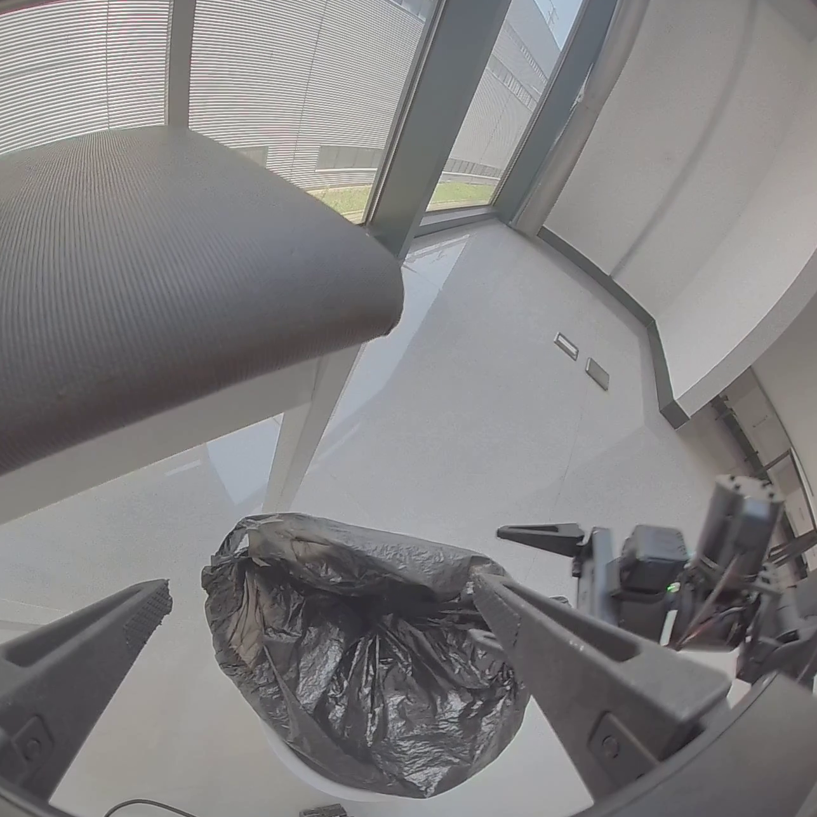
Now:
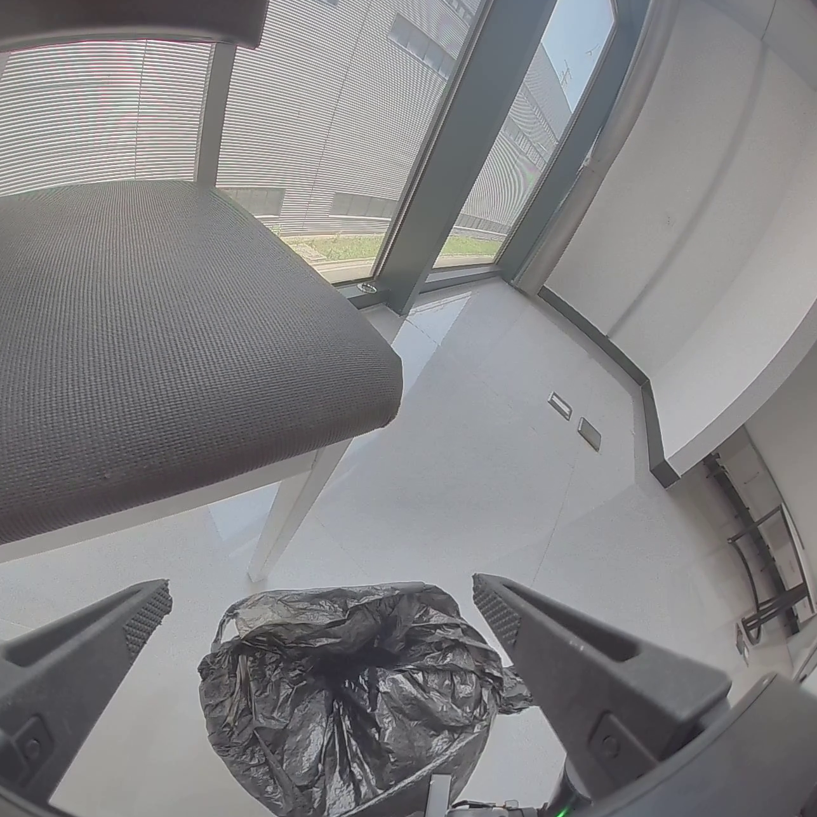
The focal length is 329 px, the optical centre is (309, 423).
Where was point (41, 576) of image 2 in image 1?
[50, 554]
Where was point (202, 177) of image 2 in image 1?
[174, 120]
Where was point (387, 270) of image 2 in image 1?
[379, 215]
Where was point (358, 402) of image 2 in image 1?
[355, 301]
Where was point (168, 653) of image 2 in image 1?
[187, 619]
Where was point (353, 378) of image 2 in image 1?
[347, 275]
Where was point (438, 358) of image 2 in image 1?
[440, 303]
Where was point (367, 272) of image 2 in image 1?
[359, 220]
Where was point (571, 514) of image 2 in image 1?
[582, 455]
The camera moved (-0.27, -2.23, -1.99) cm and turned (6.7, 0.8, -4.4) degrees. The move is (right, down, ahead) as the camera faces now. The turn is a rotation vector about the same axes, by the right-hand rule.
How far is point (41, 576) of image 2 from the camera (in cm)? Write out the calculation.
Same point in image 1: (50, 554)
Lens distortion: too large to triangulate
Estimated depth ≈ 38.7 cm
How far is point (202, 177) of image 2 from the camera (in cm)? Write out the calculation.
Same point in image 1: (174, 120)
Lens distortion: too large to triangulate
Estimated depth ≈ 33.8 cm
